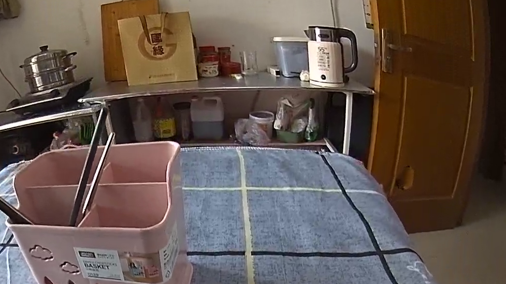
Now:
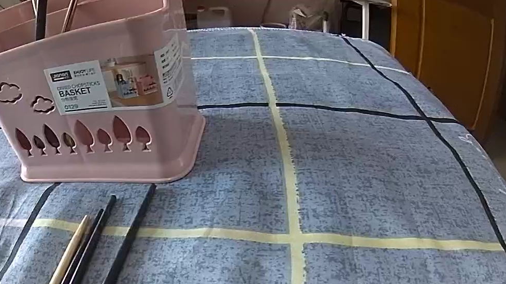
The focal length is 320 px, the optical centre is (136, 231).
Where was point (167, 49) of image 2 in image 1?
[168, 244]
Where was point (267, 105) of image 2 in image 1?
[244, 254]
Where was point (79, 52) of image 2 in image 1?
[103, 242]
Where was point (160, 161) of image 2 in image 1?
out of view
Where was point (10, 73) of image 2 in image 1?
[44, 240]
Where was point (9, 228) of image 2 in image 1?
out of view
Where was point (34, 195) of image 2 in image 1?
out of view
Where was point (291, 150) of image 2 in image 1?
out of view
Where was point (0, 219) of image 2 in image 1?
out of view
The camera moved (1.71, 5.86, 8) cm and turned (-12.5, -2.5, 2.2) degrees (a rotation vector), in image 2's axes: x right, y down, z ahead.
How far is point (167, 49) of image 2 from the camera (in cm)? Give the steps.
In image 1: (168, 244)
Lens distortion: too large to triangulate
Depth by eye ~ 15.8 cm
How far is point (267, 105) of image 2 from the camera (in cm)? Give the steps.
In image 1: (244, 254)
Lens distortion: too large to triangulate
Depth by eye ~ 24.9 cm
